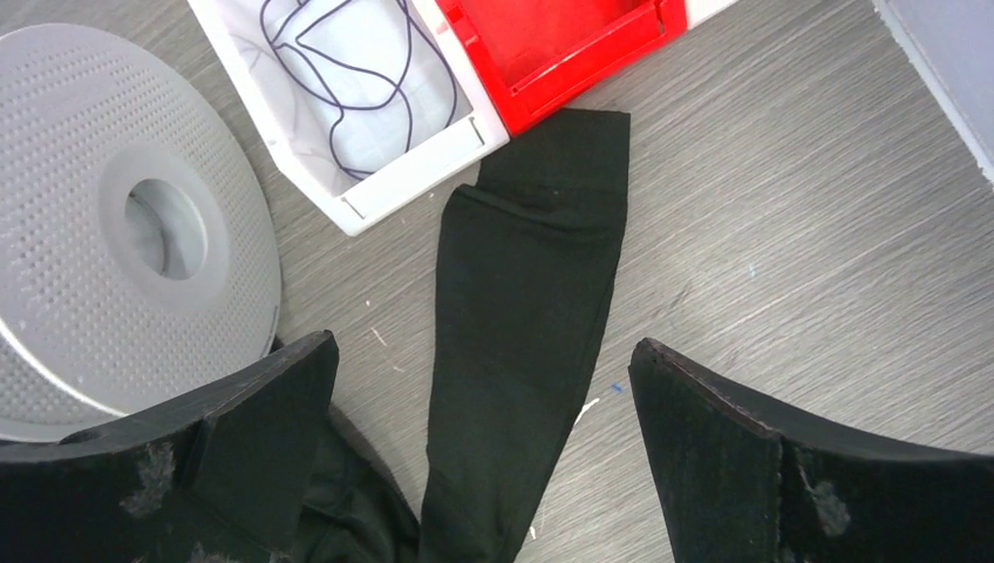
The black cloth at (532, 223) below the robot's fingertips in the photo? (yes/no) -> no
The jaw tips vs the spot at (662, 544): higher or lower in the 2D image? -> higher
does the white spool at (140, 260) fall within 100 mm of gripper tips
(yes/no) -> no
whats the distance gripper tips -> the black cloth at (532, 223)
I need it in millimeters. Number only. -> 192
